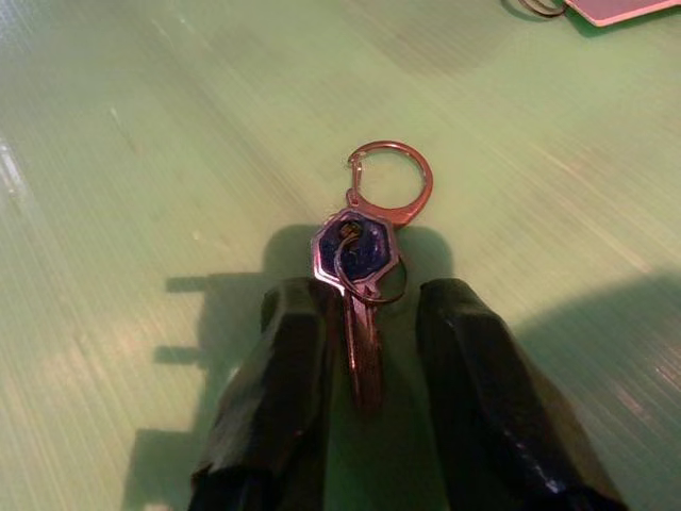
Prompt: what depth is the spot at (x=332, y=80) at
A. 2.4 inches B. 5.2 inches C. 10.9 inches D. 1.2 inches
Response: B. 5.2 inches

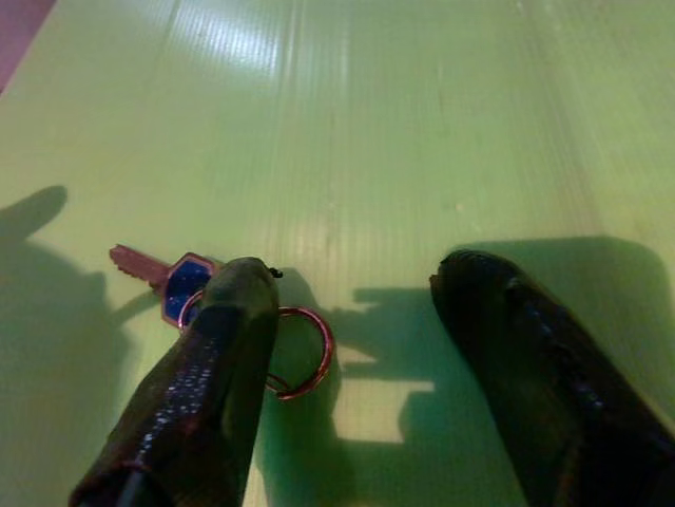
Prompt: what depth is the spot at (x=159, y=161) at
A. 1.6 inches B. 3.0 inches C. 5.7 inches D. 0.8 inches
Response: C. 5.7 inches

